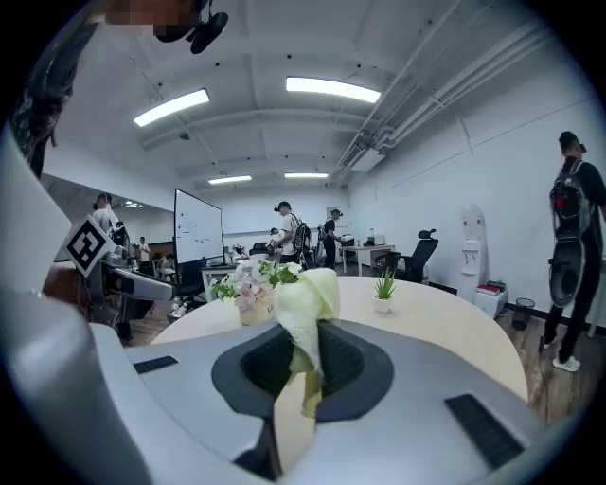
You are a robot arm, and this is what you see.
### Estimate the camera's range to the cloth at column 305, row 318. I need it in feet.
0.3

### So how far away from us is the spot at pixel column 266, row 169 in this picture, in feet?
14.0

### Of the spot at pixel column 411, row 199 and the spot at pixel column 347, row 174, which is a longer way from the camera?
spot at pixel column 347, row 174

### The spot at pixel column 225, row 223 is how far from the camera, in feet?
15.5

### In this photo, does the spot at pixel column 261, row 184 lie less than 10 ft from the point the shot was taken from?
No

### Along the viewing direction, how far away is the spot at pixel column 347, row 227, in feet?
18.0

### The spot at pixel column 319, row 135 — depth, in feet?
10.0

